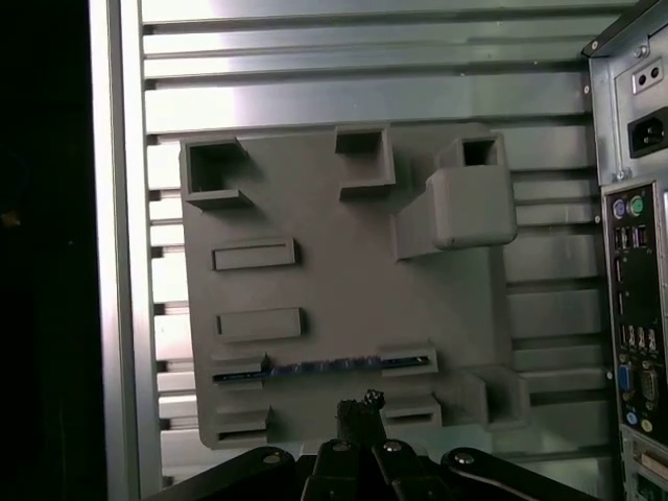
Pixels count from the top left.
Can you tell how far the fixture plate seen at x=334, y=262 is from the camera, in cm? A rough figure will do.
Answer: 28 cm
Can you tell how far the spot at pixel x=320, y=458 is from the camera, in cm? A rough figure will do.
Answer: 11 cm
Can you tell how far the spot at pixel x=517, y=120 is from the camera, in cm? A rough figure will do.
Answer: 30 cm
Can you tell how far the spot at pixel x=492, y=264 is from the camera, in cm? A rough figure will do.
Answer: 29 cm
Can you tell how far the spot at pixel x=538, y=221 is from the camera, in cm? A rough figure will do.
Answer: 29 cm
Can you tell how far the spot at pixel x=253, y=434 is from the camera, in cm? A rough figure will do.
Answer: 26 cm
